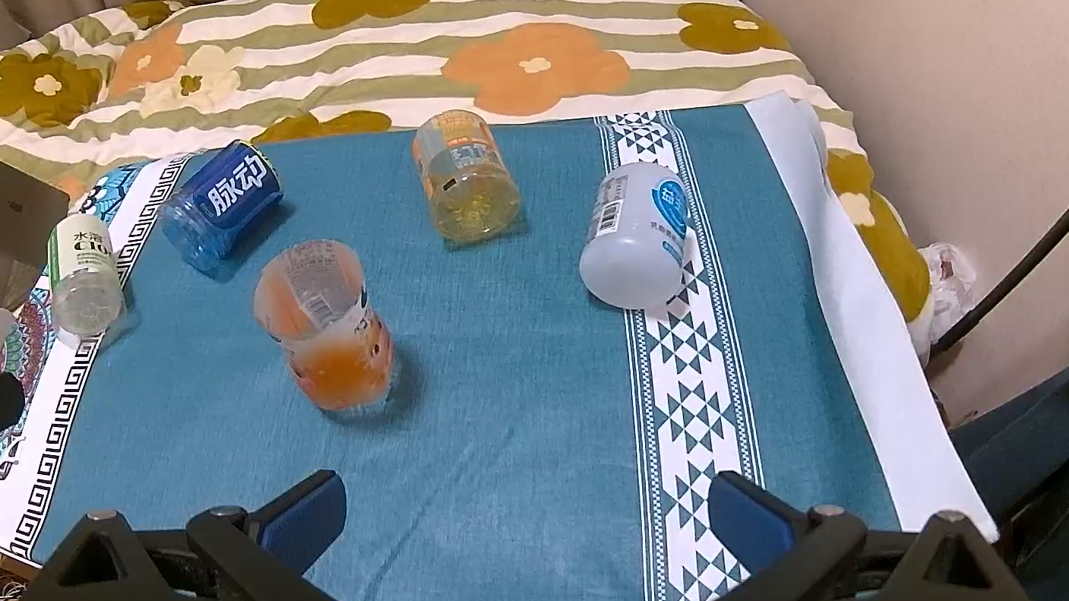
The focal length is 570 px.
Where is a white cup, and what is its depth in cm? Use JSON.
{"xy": [636, 236], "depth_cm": 30.1}
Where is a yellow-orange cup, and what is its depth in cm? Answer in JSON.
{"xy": [464, 178], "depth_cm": 33.4}
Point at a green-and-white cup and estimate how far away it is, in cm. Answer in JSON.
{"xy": [83, 273], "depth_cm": 31.5}
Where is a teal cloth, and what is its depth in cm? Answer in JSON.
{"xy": [514, 406], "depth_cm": 31.4}
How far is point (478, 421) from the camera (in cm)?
31.0
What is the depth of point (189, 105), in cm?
85.5
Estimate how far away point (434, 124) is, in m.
0.365
